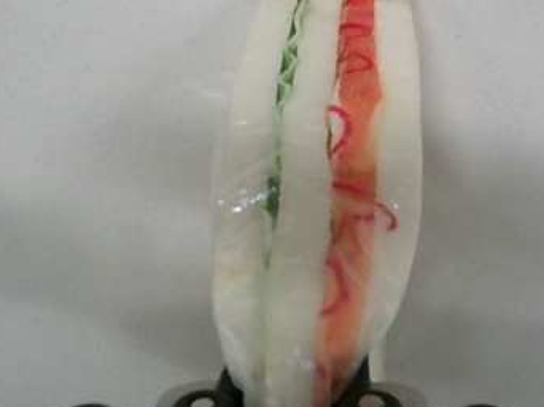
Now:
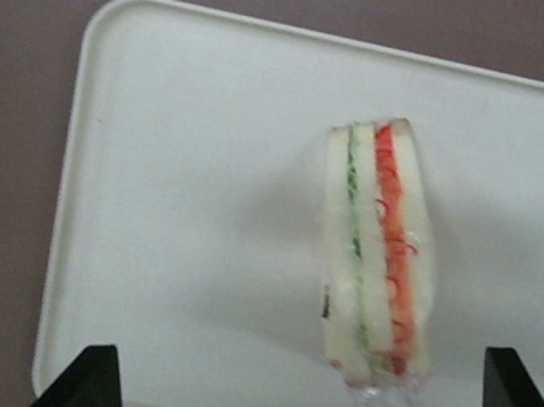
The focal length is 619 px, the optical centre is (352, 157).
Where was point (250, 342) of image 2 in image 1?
[112, 338]
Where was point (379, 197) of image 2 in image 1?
[335, 103]
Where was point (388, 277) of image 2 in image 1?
[329, 261]
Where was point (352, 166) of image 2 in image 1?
[292, 43]
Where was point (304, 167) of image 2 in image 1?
[217, 47]
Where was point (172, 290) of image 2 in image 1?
out of view
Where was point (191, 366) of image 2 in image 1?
[13, 367]
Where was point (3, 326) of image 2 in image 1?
out of view
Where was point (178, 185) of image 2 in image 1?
out of view
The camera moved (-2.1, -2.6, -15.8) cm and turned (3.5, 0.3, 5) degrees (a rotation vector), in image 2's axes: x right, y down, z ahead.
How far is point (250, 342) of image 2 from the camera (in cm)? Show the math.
In image 1: (112, 338)
Lens distortion: small
Corrected for the turn = (112, 338) rotated by (-3.5, -0.3, -5) degrees = (122, 401)
Shift in x = 122 - 250 = -128 px
Pixels from centre = 122 - 352 = -230 px
Depth = (focal length · move right - pixels from centre · move ahead) / shift = (619 · (-2.1) - (-230) · (-15.8)) / (-128) = (-1299.9 - 3634) / (-128) = -4933.9 / (-128) = 38.5 cm
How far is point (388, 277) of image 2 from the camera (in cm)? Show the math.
In image 1: (329, 261)
Lens distortion: small
Corrected for the turn = (329, 261) rotated by (-3.5, -0.3, -5) degrees = (336, 302)
Shift in x = 336 - 388 = -52 px
Pixels from centre = 336 - 352 = -16 px
Depth = (focal length · move right - pixels from centre · move ahead) / shift = (619 · (-2.1) - (-16) · (-15.8)) / (-52) = (-1299.9 - 252.8) / (-52) = -1552.7 / (-52) = 29.9 cm
